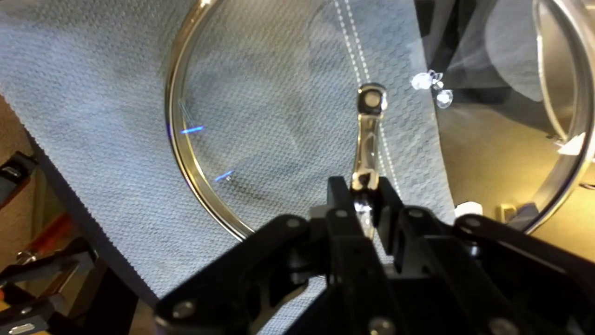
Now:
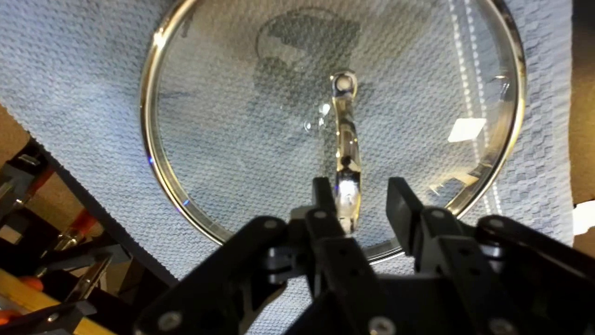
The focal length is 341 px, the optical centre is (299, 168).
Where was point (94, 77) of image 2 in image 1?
[100, 96]
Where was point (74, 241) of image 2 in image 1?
[34, 258]
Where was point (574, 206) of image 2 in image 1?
[455, 206]
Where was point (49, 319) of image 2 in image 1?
[22, 312]
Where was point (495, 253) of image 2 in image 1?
moved
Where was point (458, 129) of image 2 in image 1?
hidden
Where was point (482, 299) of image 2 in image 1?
on the gripper
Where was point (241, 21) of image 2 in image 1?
[216, 62]
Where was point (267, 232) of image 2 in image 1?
on the gripper
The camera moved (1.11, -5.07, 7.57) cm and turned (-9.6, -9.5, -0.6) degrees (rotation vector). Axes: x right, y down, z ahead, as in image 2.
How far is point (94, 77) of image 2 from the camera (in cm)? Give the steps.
Same point in image 1: (100, 96)
Lens distortion: small
With the camera's turn undone = (100, 96) rotated by (9.6, 9.5, 0.6) degrees = (163, 40)
Parallax in x = 163 - 94 = 69 px
Pixels from centre = 163 - 299 = -136 px
Depth = (focal length * move right - pixels from centre * move ahead) / parallax = (341 * 1.11 - (-136) * 7.57) / 69 = (378.51 - (-1029.52)) / 69 = 1408.03 / 69 = 20.4 cm
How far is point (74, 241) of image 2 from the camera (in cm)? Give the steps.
Same point in image 1: (34, 258)
Lens distortion: small
With the camera's turn undone = (34, 258) rotated by (9.6, 9.5, 0.6) degrees = (120, 191)
Parallax in y = 191 - 241 = -50 px
Pixels from centre = 191 - 168 = 23 px
Depth = (focal length * move down - pixels from centre * move ahead) / parallax = (341 * (-5.07) - 23 * 7.57) / (-50) = (-1728.87 - 174.11) / (-50) = -1902.98 / (-50) = 38.1 cm
